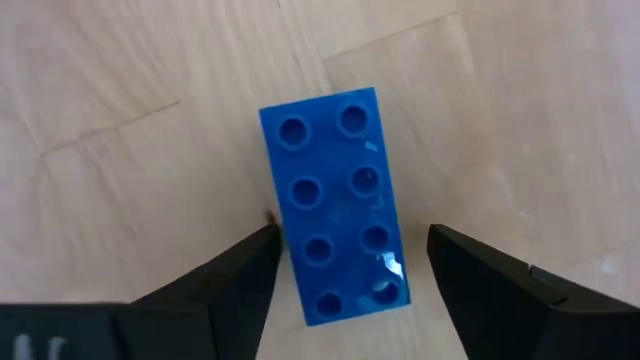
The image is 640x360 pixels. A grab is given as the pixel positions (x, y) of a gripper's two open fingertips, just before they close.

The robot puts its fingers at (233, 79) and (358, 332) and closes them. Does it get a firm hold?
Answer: Yes

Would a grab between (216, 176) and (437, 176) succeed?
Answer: Yes

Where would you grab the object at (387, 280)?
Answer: [[247, 218], [415, 182]]

